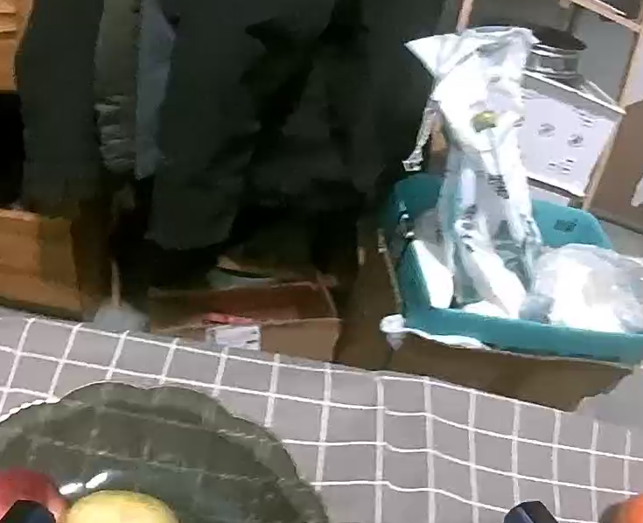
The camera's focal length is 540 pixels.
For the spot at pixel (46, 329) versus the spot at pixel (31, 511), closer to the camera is the spot at pixel (31, 511).
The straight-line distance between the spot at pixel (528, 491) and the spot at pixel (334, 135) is 45.5 centimetres.
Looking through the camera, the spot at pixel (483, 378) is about 61.2 centimetres away.
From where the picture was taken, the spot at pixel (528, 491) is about 37.0 centimetres away.
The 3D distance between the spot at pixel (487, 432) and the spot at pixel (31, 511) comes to 37.6 centimetres.
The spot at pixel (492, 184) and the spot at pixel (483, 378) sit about 22.6 centimetres from each other.
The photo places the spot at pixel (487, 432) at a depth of 39.7 centimetres.
